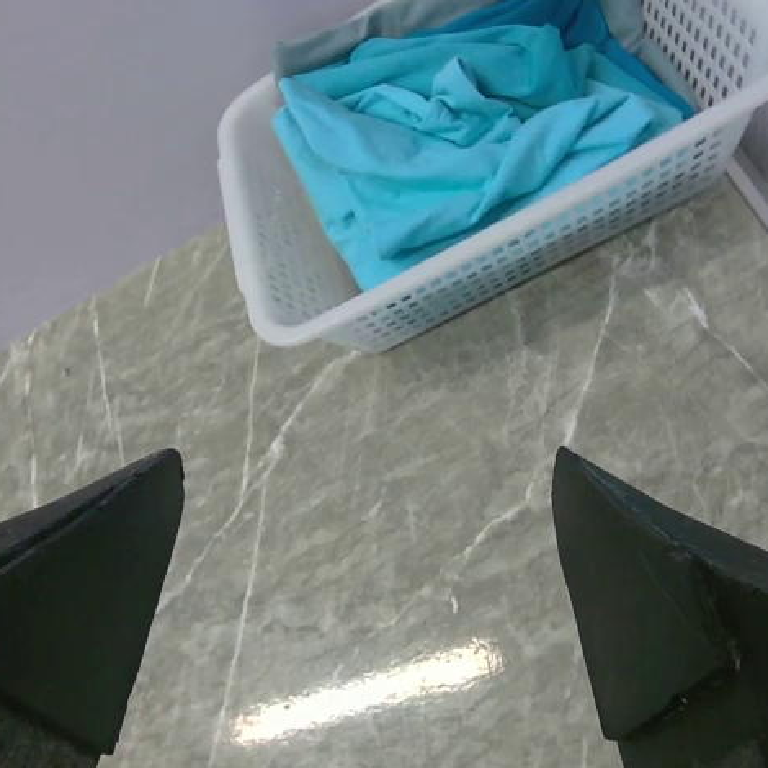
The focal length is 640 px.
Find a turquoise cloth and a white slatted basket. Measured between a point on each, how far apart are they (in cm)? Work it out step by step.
Turquoise cloth: at (419, 139), depth ≈ 44.4 cm
White slatted basket: at (739, 49), depth ≈ 36.3 cm
Difference in the image plane ≈ 18.1 cm
Depth difference = 44.4 - 36.3 = 8.1 cm
Total distance = √(difference in the image plane² + depth difference²) = √(18.1² + 8.1²) = 19.8 cm
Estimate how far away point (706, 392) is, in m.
0.374
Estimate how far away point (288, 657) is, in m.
0.422
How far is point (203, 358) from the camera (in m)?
0.573
